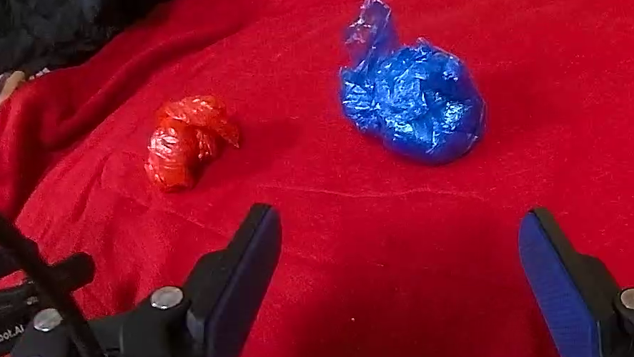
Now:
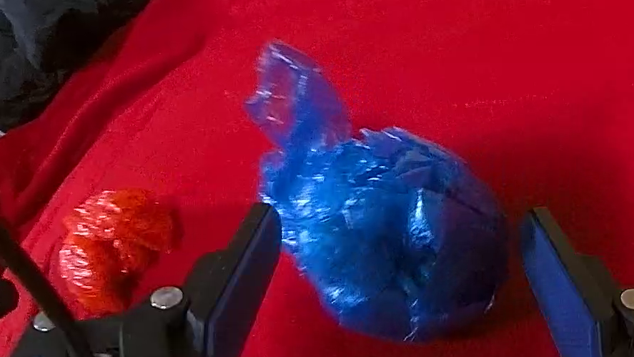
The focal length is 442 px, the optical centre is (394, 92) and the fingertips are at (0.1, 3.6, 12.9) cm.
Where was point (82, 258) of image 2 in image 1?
[173, 137]
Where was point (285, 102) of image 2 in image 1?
[370, 31]
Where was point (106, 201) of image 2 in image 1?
[200, 100]
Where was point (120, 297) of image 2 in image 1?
[192, 175]
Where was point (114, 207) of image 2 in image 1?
[206, 104]
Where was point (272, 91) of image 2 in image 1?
[366, 18]
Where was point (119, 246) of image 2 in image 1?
[200, 135]
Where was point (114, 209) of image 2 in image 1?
[206, 106]
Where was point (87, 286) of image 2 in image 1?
[172, 160]
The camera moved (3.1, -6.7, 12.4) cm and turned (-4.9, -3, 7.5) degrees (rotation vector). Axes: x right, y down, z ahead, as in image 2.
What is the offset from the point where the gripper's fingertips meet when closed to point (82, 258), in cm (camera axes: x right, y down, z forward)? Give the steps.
Match in image 1: (173, 137)
Lens distortion: too large to triangulate
Depth by eye ≈ 19.4 cm
Right of the camera ≈ -18.0 cm
Down from the camera ≈ 9.6 cm
From the fingertips = (right, down, depth) - fingertips = (-18.0, 9.6, 19.4) - (0.1, 3.6, 12.9) = (-18.1, 6.0, 6.5) cm
Between the fingers? no
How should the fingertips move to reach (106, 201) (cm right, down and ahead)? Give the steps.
Match in image 1: (200, 100)
Lens distortion: too large to triangulate
Depth by eye ≈ 21.4 cm
Right of the camera ≈ -17.0 cm
Down from the camera ≈ 6.4 cm
From the fingertips = (right, down, depth) - fingertips = (-17.0, 6.4, 21.4) - (0.1, 3.6, 12.9) = (-17.1, 2.8, 8.5) cm
Between the fingers? no
